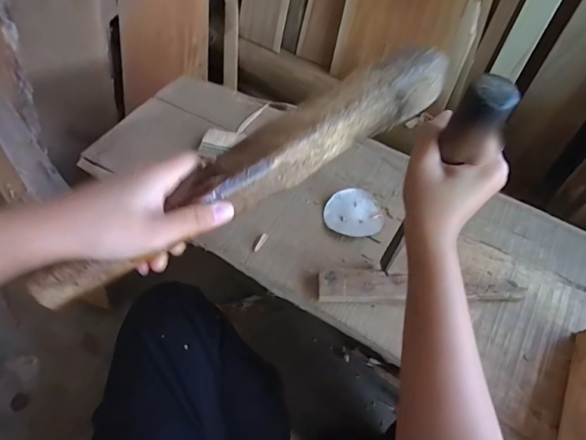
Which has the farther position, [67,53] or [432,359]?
[67,53]

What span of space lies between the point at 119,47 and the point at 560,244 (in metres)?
0.926

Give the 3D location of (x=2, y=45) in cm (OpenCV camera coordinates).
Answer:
(-47.8, -28.7, 65.5)

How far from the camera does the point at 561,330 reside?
0.504 meters

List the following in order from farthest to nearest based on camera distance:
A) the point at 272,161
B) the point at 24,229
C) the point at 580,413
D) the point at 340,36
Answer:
the point at 340,36 > the point at 580,413 > the point at 272,161 > the point at 24,229

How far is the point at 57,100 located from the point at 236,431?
0.678m

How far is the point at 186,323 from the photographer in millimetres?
598

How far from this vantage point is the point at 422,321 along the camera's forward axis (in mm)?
326

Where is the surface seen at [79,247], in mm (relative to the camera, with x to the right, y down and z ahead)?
(-140, 18, 261)

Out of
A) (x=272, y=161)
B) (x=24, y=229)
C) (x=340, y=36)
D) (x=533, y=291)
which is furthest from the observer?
(x=340, y=36)

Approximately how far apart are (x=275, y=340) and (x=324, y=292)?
0.358m

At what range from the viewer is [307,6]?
85.0 cm

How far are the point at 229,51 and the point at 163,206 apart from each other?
0.750 meters

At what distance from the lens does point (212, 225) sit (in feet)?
1.001

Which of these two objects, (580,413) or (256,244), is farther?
(256,244)

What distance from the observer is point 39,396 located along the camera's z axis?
0.733m

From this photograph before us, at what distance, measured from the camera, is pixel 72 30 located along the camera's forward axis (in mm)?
730

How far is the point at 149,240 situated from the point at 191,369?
1.140ft

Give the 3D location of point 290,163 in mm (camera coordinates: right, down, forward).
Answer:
(-2, -46, 323)

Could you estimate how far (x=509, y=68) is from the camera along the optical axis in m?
0.727

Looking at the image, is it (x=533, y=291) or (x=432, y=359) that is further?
(x=533, y=291)

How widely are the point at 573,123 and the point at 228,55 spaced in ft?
2.382

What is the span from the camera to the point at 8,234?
0.240 meters
